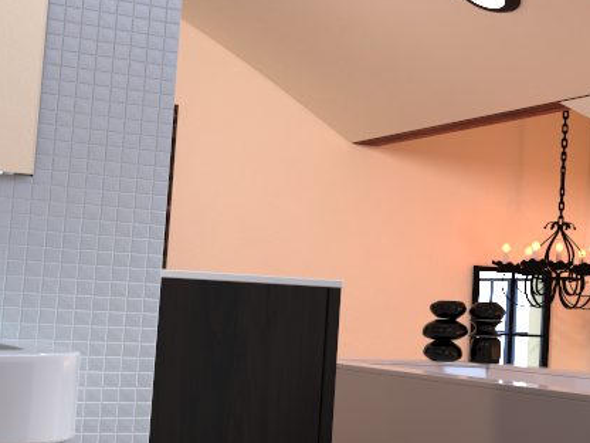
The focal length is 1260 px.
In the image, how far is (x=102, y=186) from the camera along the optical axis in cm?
152

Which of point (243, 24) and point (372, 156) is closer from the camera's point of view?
point (243, 24)

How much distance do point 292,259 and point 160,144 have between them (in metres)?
3.91

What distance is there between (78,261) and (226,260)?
3.82 m

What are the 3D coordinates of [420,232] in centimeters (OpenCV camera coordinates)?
(58, 5, 574)

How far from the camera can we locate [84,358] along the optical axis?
150cm

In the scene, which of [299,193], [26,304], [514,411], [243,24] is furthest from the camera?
[299,193]

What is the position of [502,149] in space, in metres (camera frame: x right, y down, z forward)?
(0.99, -0.34, 5.96)

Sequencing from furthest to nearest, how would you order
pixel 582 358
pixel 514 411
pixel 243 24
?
pixel 582 358
pixel 243 24
pixel 514 411

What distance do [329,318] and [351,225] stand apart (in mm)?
3674

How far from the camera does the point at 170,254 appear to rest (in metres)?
5.22

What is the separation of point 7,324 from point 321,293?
1.90ft

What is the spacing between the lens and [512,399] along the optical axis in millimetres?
2827

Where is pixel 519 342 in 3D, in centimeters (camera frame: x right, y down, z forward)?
(107, 58, 594)

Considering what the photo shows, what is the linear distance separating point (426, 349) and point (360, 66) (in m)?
1.26

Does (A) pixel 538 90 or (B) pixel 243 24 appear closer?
(A) pixel 538 90

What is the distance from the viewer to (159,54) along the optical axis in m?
1.56

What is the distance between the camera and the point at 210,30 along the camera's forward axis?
528 centimetres

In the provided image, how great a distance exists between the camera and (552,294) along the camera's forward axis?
18.5 ft

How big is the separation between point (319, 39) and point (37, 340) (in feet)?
11.4

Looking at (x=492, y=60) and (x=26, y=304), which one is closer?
(x=26, y=304)

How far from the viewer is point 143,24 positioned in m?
1.56

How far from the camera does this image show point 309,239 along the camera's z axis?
5495 millimetres
